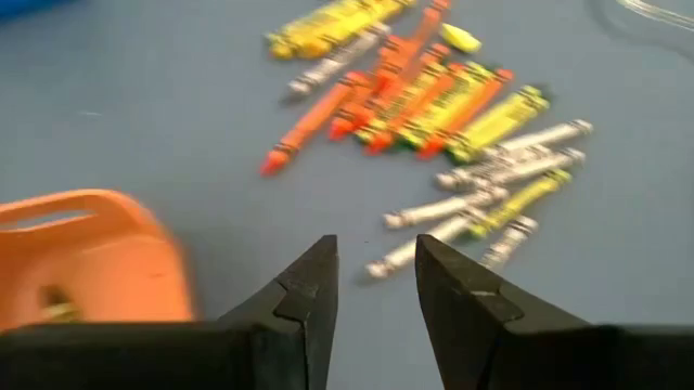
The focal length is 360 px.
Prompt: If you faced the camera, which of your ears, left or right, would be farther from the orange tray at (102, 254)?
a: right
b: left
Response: b

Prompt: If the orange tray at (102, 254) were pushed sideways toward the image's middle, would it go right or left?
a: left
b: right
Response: b

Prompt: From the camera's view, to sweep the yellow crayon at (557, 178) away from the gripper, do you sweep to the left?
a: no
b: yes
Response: a

